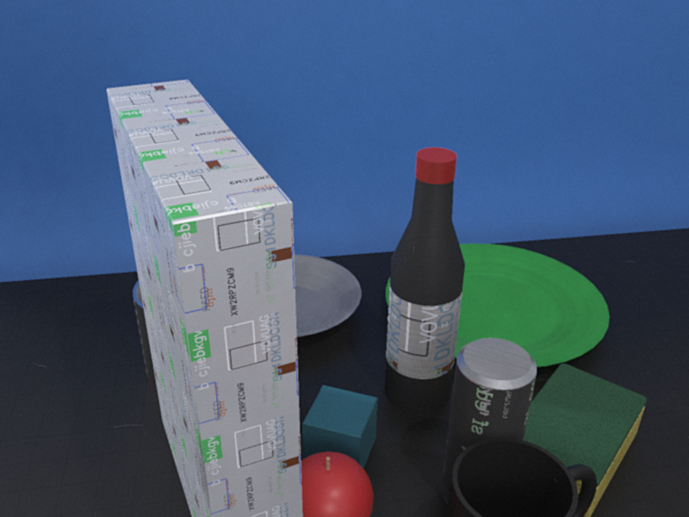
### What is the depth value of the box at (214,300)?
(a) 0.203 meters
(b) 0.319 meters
b

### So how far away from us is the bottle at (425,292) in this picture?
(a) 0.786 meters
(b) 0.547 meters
b

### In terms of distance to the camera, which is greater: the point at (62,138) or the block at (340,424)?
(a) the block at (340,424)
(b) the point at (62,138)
b

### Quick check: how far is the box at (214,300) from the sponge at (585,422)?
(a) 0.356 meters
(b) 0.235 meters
a

